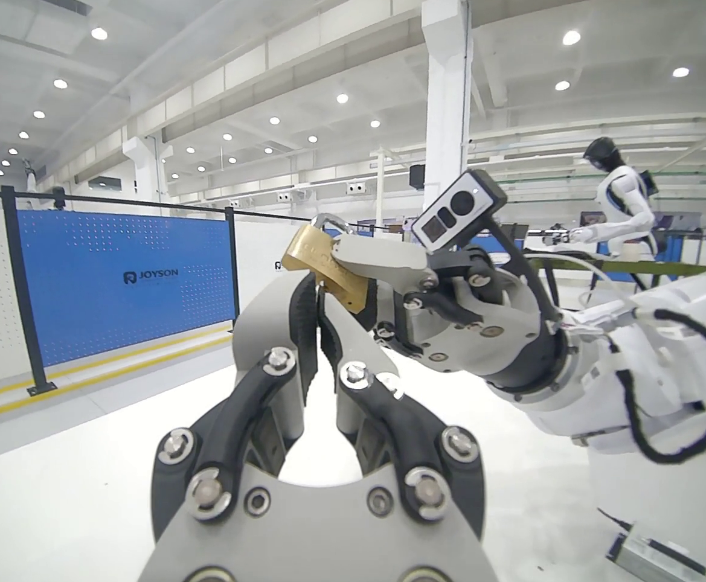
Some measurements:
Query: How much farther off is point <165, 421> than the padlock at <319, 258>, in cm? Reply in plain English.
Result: The offset in depth of point <165, 421> relative to the padlock at <319, 258> is 25.0 centimetres.
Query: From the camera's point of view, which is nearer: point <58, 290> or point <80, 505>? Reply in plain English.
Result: The nearer to the camera, of point <58, 290> and point <80, 505>, is point <80, 505>.
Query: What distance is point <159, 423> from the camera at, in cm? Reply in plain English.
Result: The z-distance from the camera to point <159, 423> is 38.4 centimetres.
